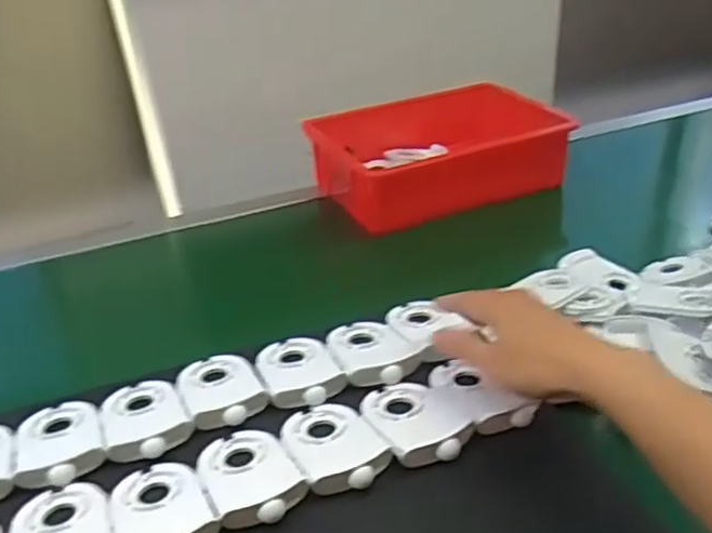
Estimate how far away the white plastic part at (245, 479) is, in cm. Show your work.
Endpoints: (231, 434), (273, 523)
Actual span ~ 6.4 cm
Span in the image = sqrt((273 - 231)**2 + (523 - 434)**2) = 98 px
Focal length ~ 710 px
Depth = focal length * actual span / span in the image = 710 * 6.4 / 98 = 46.4 cm
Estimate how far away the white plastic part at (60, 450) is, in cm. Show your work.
Endpoints: (15, 453), (105, 452)
Actual span ~ 6.4 cm
Span in the image = sqrt((105 - 15)**2 + (453 - 452)**2) = 90 px
Depth = focal length * actual span / span in the image = 710 * 6.4 / 90 = 50.5 cm
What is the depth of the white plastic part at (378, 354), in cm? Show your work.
Endpoints: (331, 352), (420, 352)
Actual span ~ 7.2 cm
Span in the image = 420 - 331 = 89 px
Depth = focal length * actual span / span in the image = 710 * 7.2 / 89 = 57.4 cm
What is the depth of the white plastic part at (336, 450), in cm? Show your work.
Endpoints: (311, 407), (364, 489)
Actual span ~ 6.5 cm
Span in the image = sqrt((364 - 311)**2 + (489 - 407)**2) = 98 px
Depth = focal length * actual span / span in the image = 710 * 6.5 / 98 = 47.1 cm
